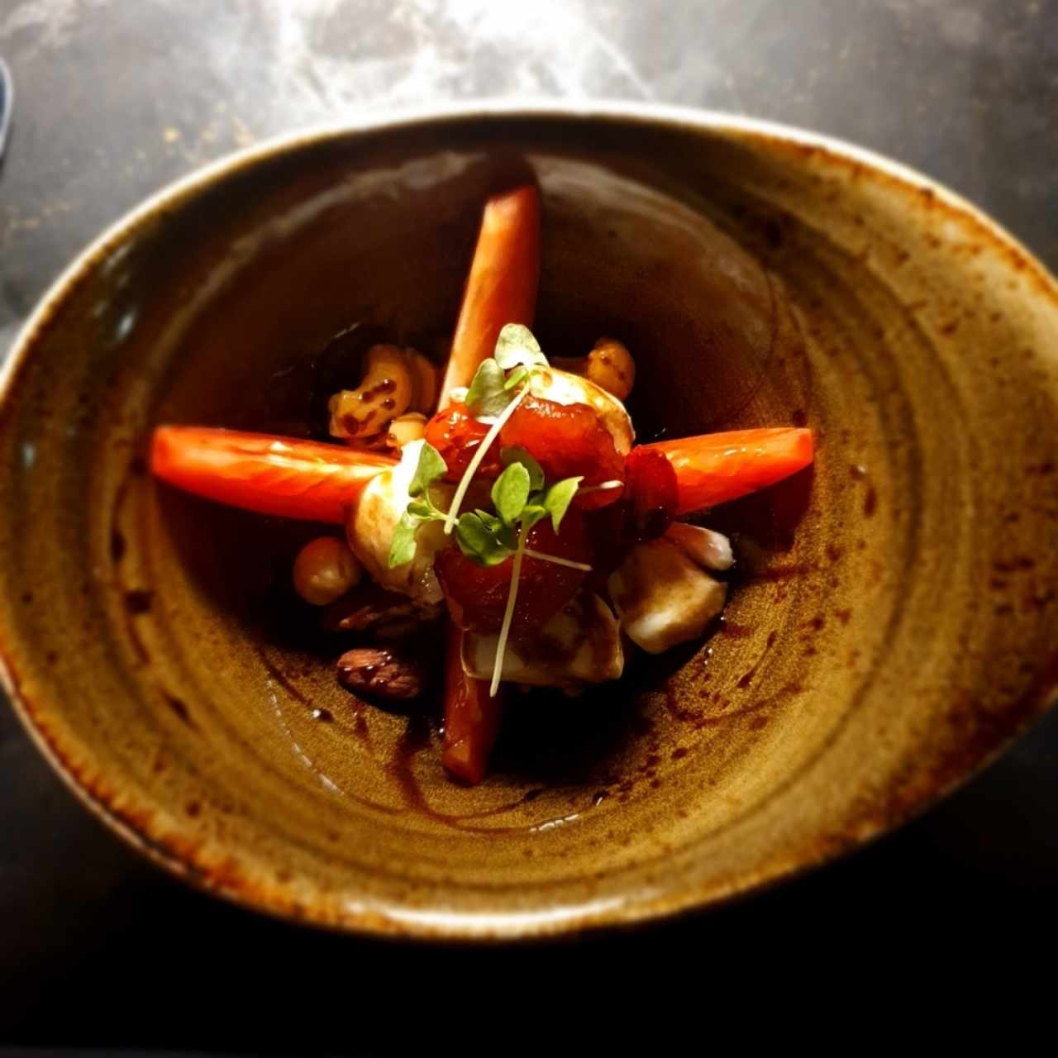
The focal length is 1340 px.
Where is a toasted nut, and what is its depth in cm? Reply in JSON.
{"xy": [378, 614], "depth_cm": 25.9}
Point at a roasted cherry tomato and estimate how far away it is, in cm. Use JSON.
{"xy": [533, 583], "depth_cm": 23.6}
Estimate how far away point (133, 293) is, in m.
0.224
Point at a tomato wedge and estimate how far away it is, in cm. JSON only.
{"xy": [264, 471], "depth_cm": 24.8}
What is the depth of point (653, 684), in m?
0.259
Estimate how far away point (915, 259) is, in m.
0.222
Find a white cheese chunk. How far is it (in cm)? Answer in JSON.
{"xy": [384, 522], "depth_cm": 24.6}
